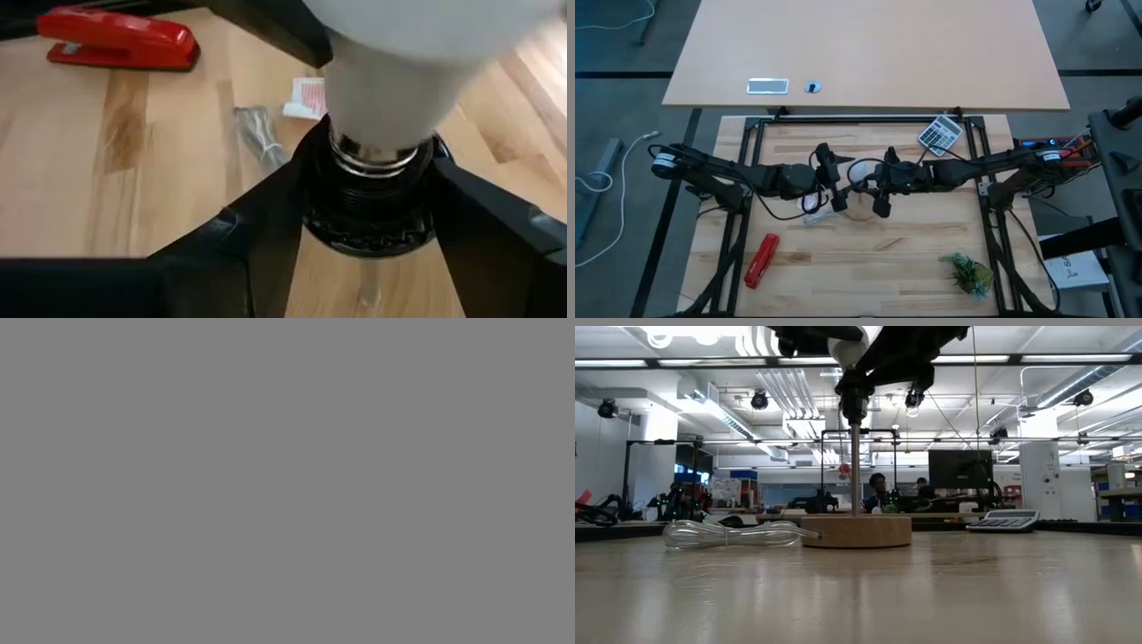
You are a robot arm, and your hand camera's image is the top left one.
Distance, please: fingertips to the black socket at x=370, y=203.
I estimate 9mm.

